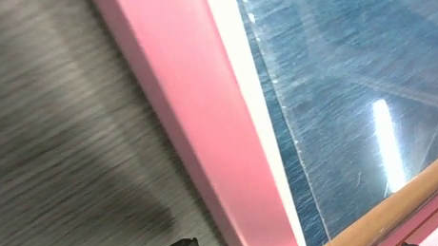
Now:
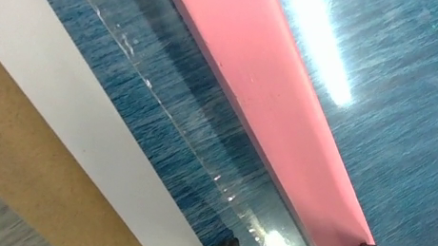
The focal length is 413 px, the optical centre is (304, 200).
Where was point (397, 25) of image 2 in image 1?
out of view
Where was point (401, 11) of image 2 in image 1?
out of view
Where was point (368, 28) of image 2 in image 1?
out of view
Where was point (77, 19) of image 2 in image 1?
out of view
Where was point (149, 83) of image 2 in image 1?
out of view
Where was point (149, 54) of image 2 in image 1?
out of view
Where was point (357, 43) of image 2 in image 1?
out of view
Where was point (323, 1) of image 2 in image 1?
out of view
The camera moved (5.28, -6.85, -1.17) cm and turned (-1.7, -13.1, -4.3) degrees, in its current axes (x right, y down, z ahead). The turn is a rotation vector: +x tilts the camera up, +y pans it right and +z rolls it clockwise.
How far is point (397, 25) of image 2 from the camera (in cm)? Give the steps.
In image 1: out of view, so can't triangulate
Depth ~ 13.6 cm
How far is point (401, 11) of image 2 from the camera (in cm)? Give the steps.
In image 1: out of view, so can't triangulate
Depth ~ 13.4 cm
